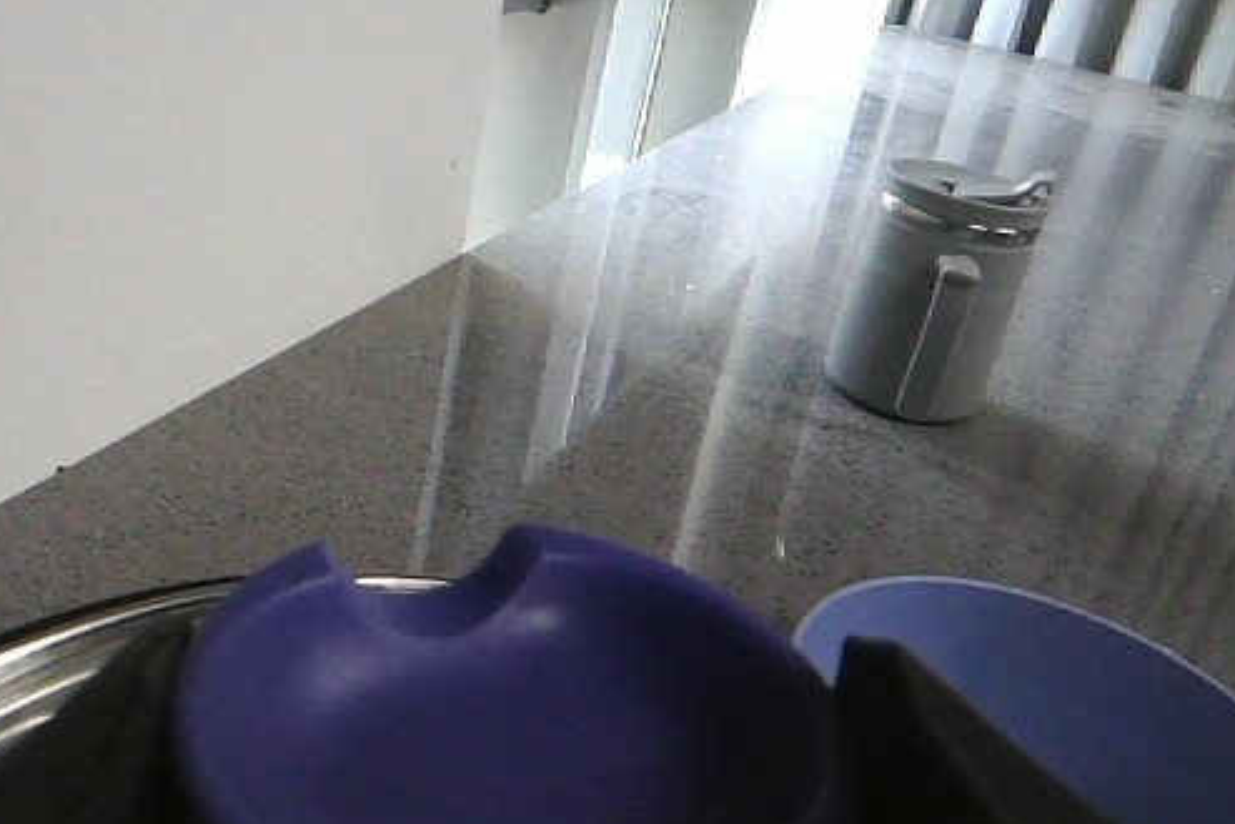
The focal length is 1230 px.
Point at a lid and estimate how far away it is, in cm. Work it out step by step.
Location: (953, 191)
Edge pixels: (887, 187), (1044, 203)
Size in pixels = √((1044 - 887)² + (203 - 187)²) = 158 px
Actual size ≈ 8.2 cm
Distance = focal length · actual size / size in pixels = 1230 · 8.2 / 158 = 63.8 cm
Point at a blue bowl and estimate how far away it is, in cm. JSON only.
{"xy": [552, 780], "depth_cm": 10.0}
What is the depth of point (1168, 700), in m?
0.386
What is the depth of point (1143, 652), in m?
0.388
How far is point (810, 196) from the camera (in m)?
1.054
